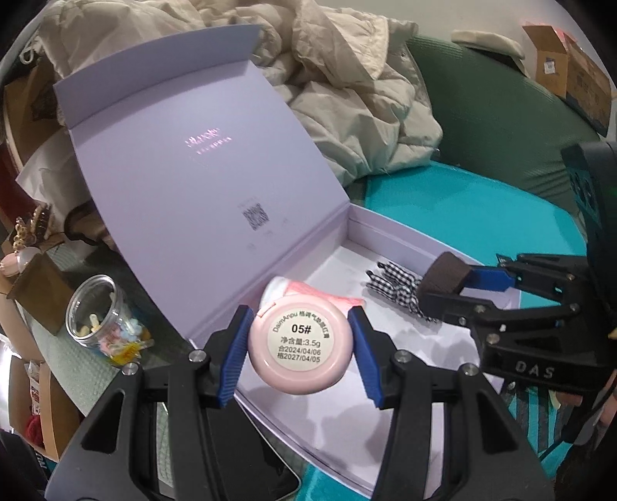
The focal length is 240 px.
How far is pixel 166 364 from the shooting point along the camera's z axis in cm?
19.5

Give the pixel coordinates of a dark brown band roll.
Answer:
(445, 276)

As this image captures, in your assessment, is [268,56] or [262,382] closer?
[262,382]

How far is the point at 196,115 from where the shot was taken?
184 mm

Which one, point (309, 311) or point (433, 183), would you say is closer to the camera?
point (309, 311)

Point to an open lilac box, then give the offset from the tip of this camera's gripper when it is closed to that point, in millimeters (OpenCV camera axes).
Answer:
[386, 231], offset (96, -53, 127)

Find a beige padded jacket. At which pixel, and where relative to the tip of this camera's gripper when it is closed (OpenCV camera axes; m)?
(359,89), offset (0.103, -0.315, 0.213)

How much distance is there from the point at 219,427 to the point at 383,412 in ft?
0.461

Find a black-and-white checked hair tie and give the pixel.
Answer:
(393, 287)

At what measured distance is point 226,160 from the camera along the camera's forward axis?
0.641 feet

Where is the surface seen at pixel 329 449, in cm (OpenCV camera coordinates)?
(2.3, 16.2, 13.8)

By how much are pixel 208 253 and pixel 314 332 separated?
11.7 centimetres

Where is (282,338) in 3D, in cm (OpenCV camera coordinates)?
(-0.8, 4.0, 9.9)

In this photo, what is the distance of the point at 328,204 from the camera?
9.89 inches

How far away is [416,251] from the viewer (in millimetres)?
239

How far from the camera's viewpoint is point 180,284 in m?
0.165

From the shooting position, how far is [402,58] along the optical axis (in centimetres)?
35.7

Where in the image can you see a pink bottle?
(332,295)

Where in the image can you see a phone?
(231,474)

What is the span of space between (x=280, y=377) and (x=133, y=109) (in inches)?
9.56

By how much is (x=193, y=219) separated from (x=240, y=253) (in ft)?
0.162

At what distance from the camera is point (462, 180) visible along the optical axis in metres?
0.423

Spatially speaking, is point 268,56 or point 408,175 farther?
point 408,175
